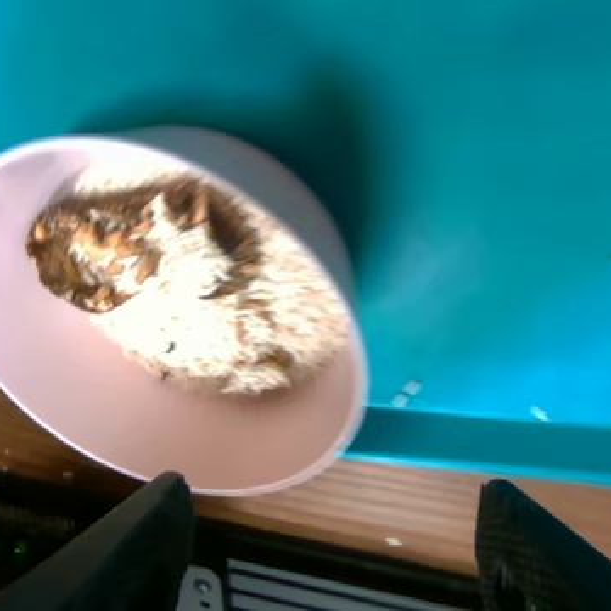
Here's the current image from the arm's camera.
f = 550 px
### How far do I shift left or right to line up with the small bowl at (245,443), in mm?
left by 30

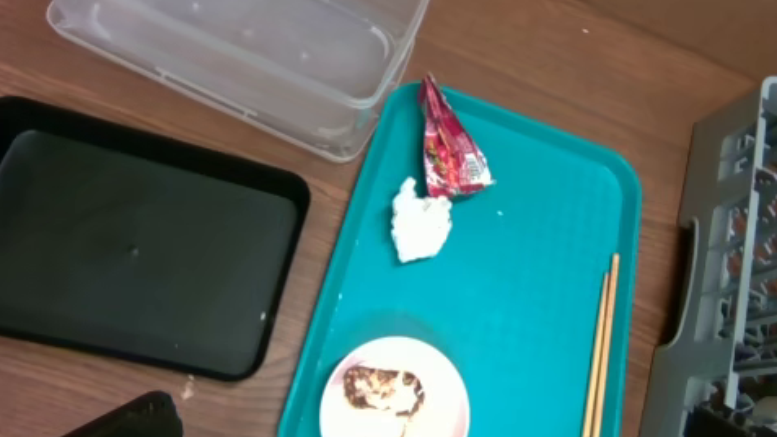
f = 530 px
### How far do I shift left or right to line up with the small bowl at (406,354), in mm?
left by 25

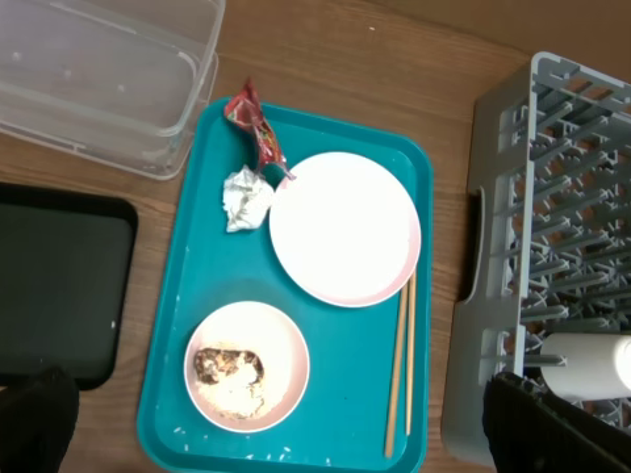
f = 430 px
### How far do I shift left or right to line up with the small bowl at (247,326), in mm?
left by 36

